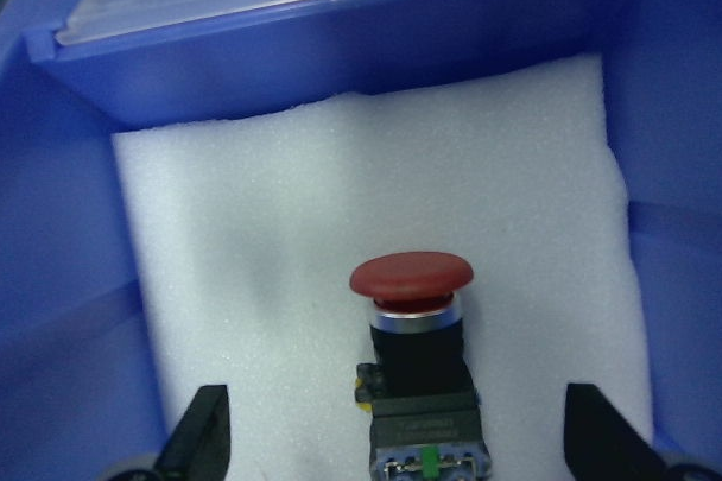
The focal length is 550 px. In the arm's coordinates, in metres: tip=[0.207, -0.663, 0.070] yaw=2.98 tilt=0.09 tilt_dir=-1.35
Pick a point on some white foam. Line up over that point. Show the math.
White foam: at (274, 220)
Spot straight below the gripper: (401, 388)
Offset right in the picture ≈ -0.042 m
Offset up in the picture ≈ 0.049 m
Picture right, in the arm's axes = (cos(yaw), sin(yaw)) = (cos(2.98), sin(2.98)) = (-0.987, 0.161)
Picture up, in the arm's axes = (-sin(yaw), cos(yaw)) = (-0.161, -0.987)
Move = offset right × picture right + offset up × picture up = -0.042 × (-0.987, 0.161) + 0.049 × (-0.161, -0.987) = (0.034, -0.055) m
Goal = tip + move = (0.207, -0.663) + (0.034, -0.055) = (0.241, -0.718) m
Length of the move = √(0.034² + (-0.055)²) = 0.065 m
Lined up before moving (within 0.02 m)? 0.065 ≥ 0.02, so no
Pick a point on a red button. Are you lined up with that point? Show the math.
Red button: at (412, 356)
Spot straight below the gripper: (401, 388)
Offset right in the picture ≈ 0.003 m
Offset up in the picture ≈ 0.010 m
Picture right, in the arm's axes = (cos(yaw), sin(yaw)) = (cos(2.98), sin(2.98)) = (-0.987, 0.161)
Picture up, in the arm's axes = (-sin(yaw), cos(yaw)) = (-0.161, -0.987)
Move = offset right × picture right + offset up × picture up = 0.003 × (-0.987, 0.161) + 0.010 × (-0.161, -0.987) = (-0.005, -0.009) m
Goal = tip + move = (0.207, -0.663) + (-0.005, -0.009) = (0.202, -0.672) m
Length of the move = √((-0.005)² + (-0.009)²) = 0.010 m
Lined up (within 0.02 m)? 0.010 < 0.02, so yes
